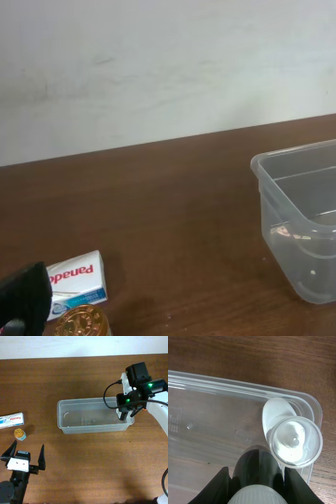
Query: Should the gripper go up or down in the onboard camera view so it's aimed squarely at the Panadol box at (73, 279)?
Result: down
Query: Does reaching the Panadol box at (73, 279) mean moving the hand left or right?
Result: left
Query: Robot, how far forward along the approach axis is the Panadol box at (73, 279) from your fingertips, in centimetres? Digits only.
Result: 14.1
